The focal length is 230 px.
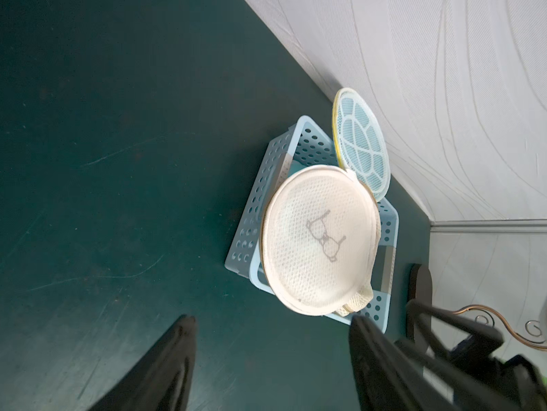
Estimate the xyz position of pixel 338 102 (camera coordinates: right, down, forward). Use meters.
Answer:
(0.097, -0.144, 0.340)

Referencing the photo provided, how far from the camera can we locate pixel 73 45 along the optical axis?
0.708 ft

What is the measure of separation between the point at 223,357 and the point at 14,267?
22.2cm

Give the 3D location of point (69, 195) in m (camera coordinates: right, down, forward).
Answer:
(-0.186, -0.009, 0.209)

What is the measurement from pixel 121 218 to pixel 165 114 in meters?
0.118

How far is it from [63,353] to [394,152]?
674 millimetres

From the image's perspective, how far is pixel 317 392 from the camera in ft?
1.284

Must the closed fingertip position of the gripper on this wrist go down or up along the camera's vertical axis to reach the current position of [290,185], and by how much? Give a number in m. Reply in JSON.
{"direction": "up", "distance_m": 0.069}

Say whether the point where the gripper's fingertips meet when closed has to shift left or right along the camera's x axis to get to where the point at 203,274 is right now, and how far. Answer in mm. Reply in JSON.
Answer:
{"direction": "left", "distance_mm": 85}

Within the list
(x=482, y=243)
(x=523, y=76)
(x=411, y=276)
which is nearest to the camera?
(x=523, y=76)

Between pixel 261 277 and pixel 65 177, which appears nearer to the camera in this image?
pixel 65 177

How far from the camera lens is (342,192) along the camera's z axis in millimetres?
283

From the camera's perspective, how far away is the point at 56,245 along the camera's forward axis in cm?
20.2

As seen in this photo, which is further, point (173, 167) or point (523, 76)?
point (523, 76)

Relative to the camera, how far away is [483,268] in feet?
2.278

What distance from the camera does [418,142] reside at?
1.769 ft

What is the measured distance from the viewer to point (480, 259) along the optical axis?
27.83 inches

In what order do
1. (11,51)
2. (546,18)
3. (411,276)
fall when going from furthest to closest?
(411,276) → (546,18) → (11,51)

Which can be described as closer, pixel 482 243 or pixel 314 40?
pixel 314 40

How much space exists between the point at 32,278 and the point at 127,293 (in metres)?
0.072

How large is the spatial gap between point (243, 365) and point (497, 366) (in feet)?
0.872

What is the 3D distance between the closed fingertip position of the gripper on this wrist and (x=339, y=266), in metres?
0.201

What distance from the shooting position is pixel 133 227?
239 mm

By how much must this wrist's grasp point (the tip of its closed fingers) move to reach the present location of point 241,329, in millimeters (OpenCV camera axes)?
(-43, 105, 213)

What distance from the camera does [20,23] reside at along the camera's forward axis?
0.637ft

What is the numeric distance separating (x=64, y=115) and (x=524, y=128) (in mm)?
701

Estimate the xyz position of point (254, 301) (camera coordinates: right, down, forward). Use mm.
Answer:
(-27, 125, 326)
